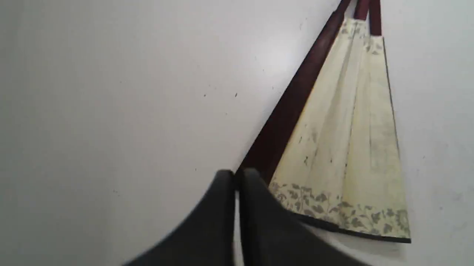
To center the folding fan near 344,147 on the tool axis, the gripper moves 9.9 cm right and 6.1 cm down.
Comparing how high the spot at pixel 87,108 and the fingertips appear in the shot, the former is higher.
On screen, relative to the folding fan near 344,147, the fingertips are lower.
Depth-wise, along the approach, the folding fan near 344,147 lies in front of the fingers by 16.4 cm.
